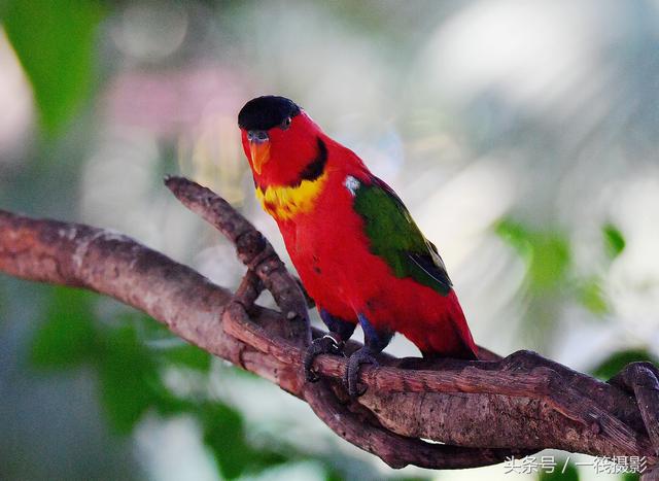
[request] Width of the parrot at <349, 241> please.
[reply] 3.4 inches
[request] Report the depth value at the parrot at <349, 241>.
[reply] 30.4 inches
